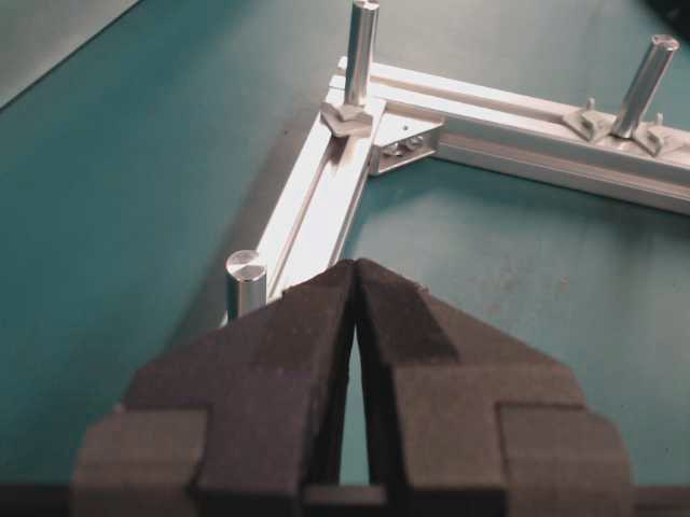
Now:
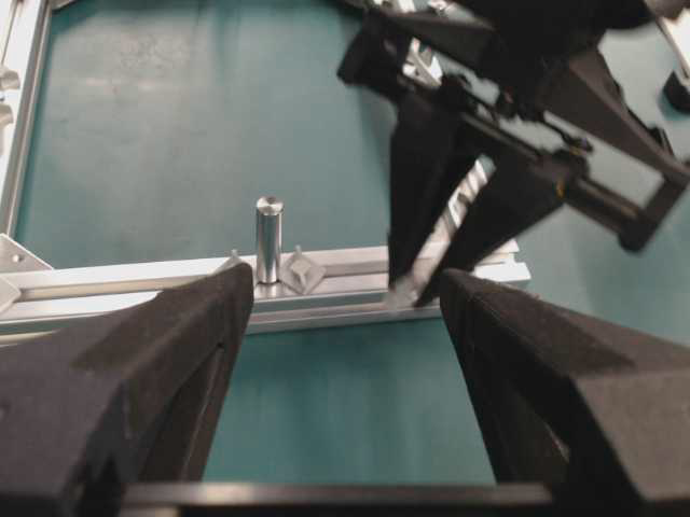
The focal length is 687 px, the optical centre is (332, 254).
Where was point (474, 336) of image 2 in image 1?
on the gripper
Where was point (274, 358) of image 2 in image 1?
out of view
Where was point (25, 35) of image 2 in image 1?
[323, 230]
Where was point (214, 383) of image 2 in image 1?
on the gripper
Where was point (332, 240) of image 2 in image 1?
out of view
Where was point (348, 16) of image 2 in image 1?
out of view
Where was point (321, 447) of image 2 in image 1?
out of view
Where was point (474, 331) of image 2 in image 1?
on the gripper
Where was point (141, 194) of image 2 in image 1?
out of view
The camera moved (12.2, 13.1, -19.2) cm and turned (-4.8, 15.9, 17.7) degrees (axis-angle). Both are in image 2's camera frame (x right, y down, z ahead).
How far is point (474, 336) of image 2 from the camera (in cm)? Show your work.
Same point in image 1: it moves with the camera, so can't triangulate
Depth: about 13.8 cm
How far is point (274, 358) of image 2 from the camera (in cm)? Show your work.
Same point in image 1: out of view, so can't triangulate
Depth: about 35.6 cm
